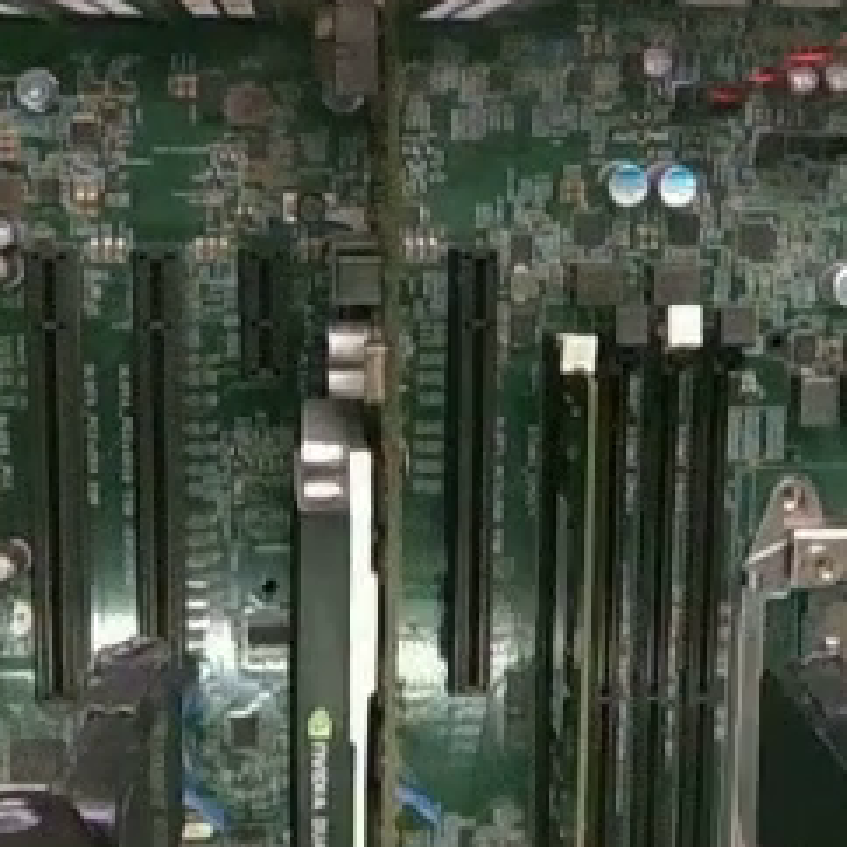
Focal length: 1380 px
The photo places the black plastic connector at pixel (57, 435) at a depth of 27.1cm.
